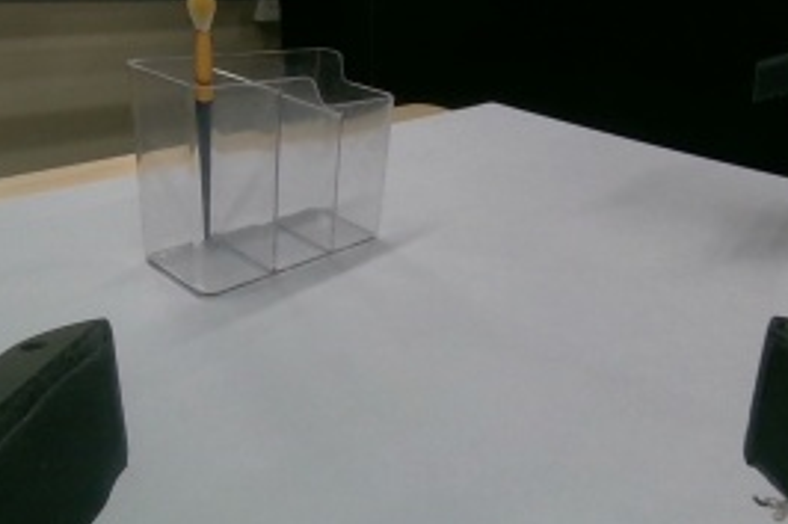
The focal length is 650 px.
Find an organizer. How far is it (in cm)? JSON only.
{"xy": [262, 158], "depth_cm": 29.9}
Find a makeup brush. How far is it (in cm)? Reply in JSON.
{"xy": [202, 7], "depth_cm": 23.3}
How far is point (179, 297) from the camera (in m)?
0.31
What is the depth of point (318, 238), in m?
0.35
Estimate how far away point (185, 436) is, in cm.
22.8
